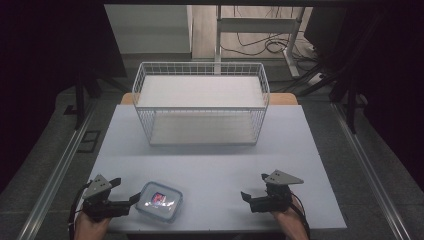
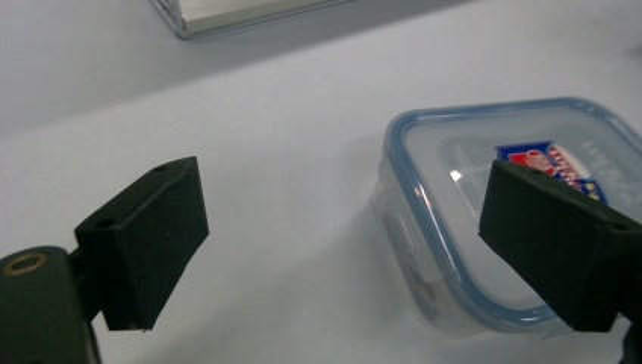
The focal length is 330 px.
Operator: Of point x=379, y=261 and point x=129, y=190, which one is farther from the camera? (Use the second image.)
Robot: Farther: point x=379, y=261
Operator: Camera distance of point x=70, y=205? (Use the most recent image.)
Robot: It's 14.7cm away.
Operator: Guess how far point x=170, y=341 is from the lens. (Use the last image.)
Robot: Looks like 12.0cm.
